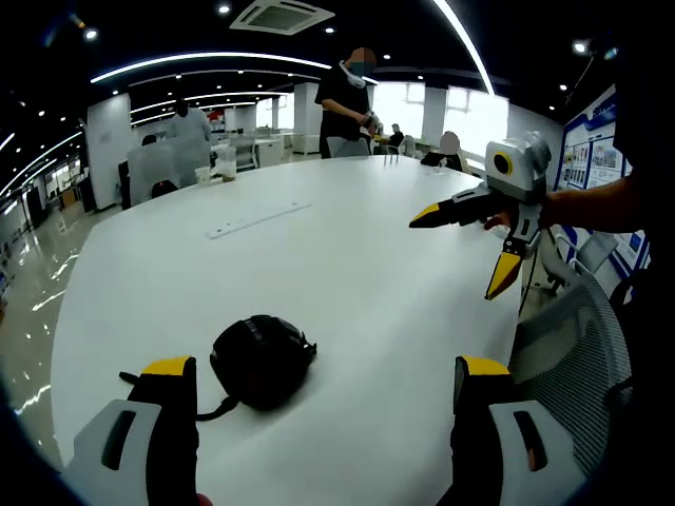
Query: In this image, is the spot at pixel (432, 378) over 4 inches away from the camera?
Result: yes
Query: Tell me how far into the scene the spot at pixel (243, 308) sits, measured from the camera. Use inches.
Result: about 11.6 inches
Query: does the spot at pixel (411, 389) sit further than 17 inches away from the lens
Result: no
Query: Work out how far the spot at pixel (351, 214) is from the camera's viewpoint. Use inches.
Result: about 23.3 inches
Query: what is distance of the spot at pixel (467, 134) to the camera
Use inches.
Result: about 159.4 inches
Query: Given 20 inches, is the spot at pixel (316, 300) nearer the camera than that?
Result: yes
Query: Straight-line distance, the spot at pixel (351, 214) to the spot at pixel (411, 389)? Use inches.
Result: about 18.4 inches
